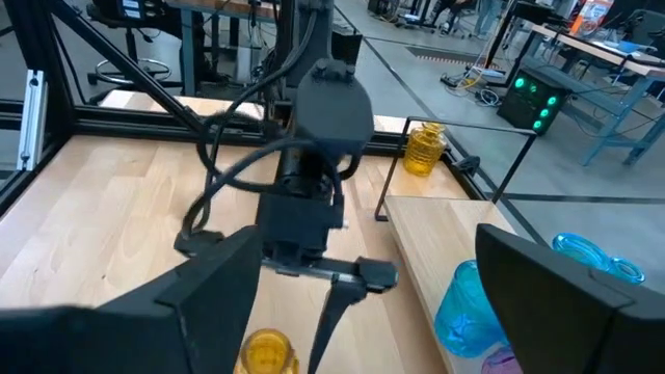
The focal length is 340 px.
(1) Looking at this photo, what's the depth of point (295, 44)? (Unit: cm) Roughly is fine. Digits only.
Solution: 34
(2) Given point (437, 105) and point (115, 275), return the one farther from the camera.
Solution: point (437, 105)
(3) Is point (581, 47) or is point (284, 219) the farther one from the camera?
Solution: point (581, 47)
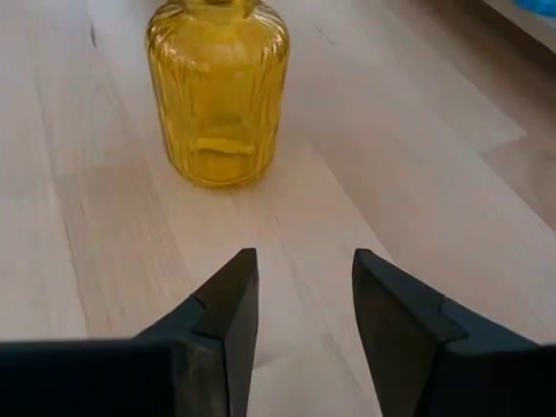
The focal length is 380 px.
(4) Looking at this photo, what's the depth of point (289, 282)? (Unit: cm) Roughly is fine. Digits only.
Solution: 18
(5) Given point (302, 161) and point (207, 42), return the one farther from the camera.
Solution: point (302, 161)
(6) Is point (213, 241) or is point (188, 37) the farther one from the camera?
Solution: point (213, 241)
